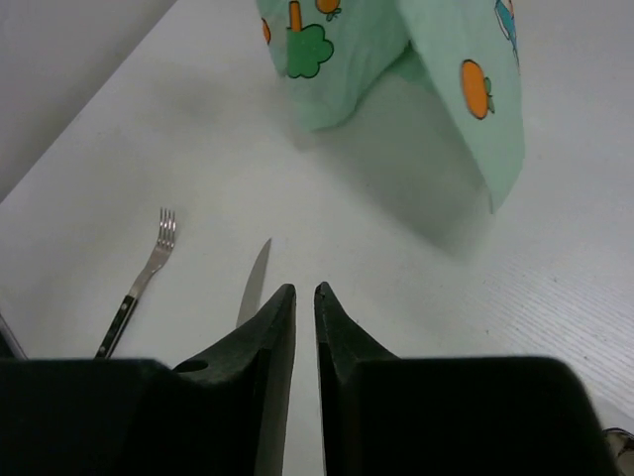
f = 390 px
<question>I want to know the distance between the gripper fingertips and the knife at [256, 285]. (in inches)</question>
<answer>8.9in</answer>
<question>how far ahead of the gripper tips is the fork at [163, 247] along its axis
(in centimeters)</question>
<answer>18.4cm</answer>
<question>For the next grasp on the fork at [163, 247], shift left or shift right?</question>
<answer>Left</answer>
